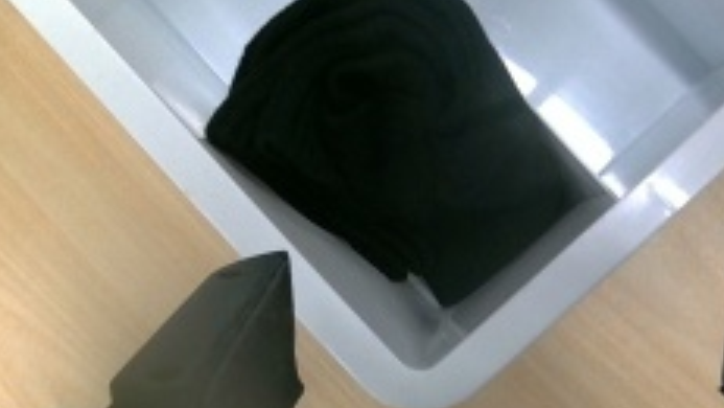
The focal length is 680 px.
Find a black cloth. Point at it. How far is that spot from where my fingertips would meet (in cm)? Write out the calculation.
Where the fingertips would meet: pixel (504, 293), depth ~ 11.2 cm
Black cloth: pixel (374, 120), depth ~ 15.3 cm
Ahead = object depth - fingertip depth = 15.3 - 11.2 = 4.1 cm
Right of the fingertips ~ -2.6 cm
Down from the fingertips ~ -3.6 cm
Total distance = sqrt(ahead**2 + right**2 + down**2) = sqrt(4.1**2 + (-2.6)**2 + (-3.6)**2) = 6.0 cm
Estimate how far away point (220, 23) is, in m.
0.21
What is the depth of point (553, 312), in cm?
13.4
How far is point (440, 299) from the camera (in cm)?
20.4
